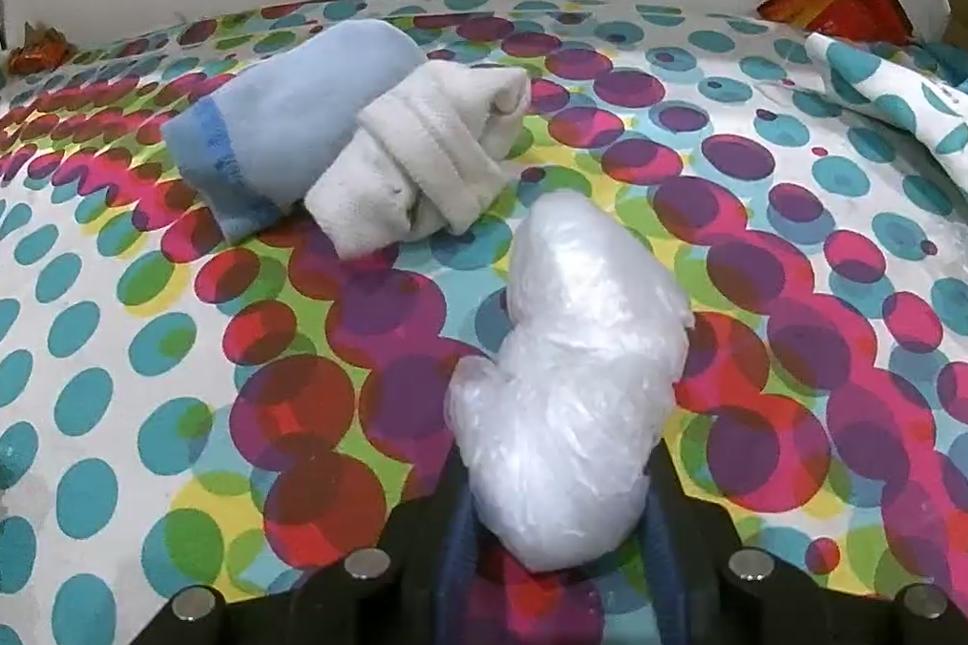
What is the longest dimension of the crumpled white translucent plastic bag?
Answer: I'd say 6.7 centimetres.
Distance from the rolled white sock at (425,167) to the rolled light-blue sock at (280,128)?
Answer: They're about 5.5 centimetres apart.
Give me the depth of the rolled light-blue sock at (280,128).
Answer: Somewhere near 16.1 centimetres.
